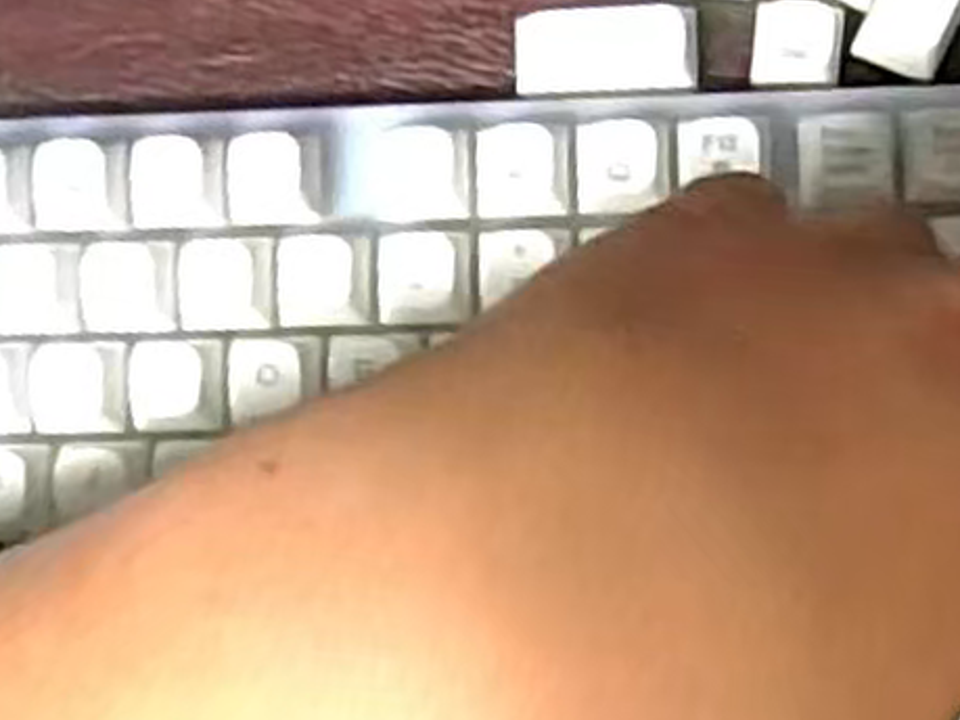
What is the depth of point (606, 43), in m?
0.30
